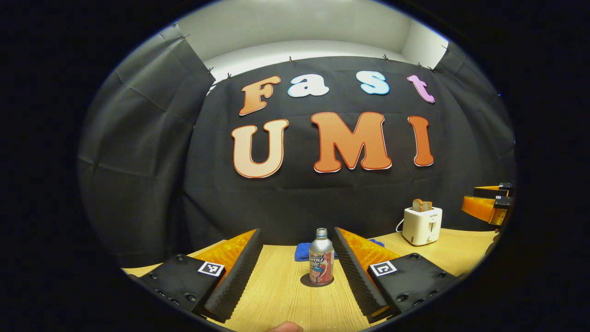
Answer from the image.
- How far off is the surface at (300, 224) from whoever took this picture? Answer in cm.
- 59.0 cm.
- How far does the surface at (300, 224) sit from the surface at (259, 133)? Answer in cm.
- 50.3 cm.
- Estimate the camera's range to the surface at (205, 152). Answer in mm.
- 674 mm.
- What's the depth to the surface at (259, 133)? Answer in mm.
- 661 mm.
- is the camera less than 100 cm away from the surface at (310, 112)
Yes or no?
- Yes.
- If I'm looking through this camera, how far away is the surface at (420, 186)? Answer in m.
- 0.525 m.
